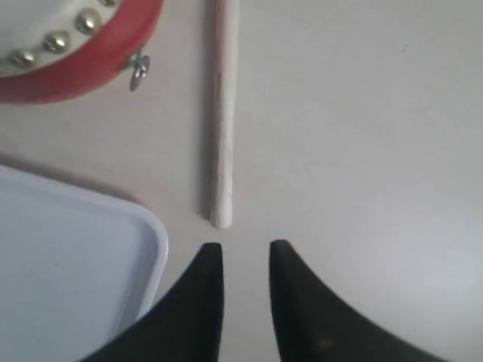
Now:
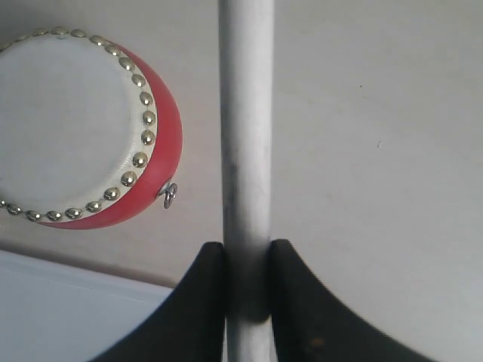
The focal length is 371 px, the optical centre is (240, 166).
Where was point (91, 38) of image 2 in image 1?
out of view
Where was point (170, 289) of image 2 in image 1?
[125, 201]
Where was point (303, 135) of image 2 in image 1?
[317, 23]
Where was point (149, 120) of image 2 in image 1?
out of view
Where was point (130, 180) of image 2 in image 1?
[90, 24]
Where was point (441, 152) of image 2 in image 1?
[467, 71]
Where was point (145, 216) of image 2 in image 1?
[94, 103]
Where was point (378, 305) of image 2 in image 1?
[366, 236]
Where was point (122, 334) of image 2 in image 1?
[55, 252]
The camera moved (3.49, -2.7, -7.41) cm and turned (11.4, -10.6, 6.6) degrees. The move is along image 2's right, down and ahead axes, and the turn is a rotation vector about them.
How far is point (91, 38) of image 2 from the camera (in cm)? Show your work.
In image 1: out of view, so can't triangulate
Depth ≈ 23.4 cm
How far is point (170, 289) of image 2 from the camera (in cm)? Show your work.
In image 1: (125, 201)
Lens distortion: small
With the camera's turn undone = (125, 201) rotated by (-11.4, 10.6, -6.6) degrees = (203, 284)
Disparity in x = 203 - 170 = 33 px
Pixels from centre = 203 - 240 = -37 px
Depth = (focal length · move right - pixels from centre · move ahead) / disparity = (371 · 3.49 - (-37) · (-7.41)) / 33 = (1294.79 - 274.17) / 33 = 1020.62 / 33 = 30.9 cm
